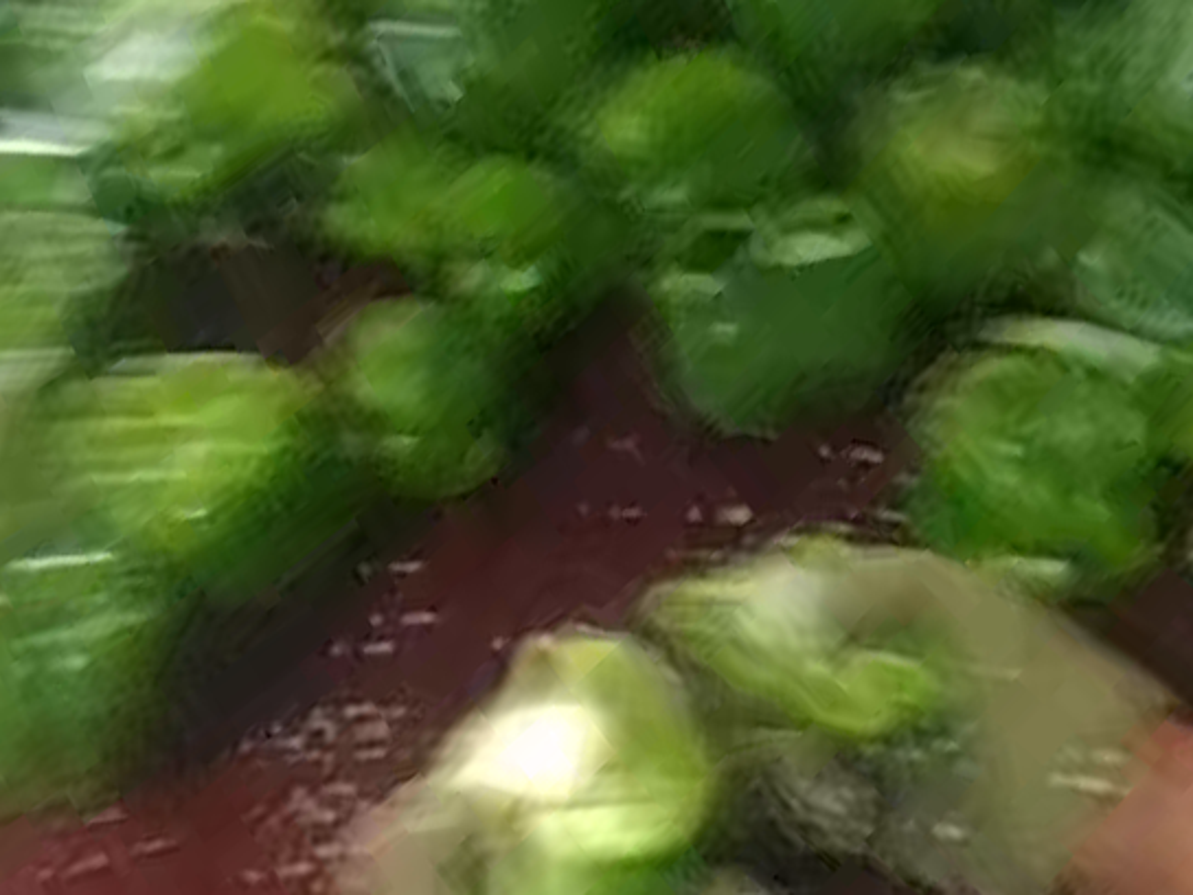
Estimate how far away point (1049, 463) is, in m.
0.530
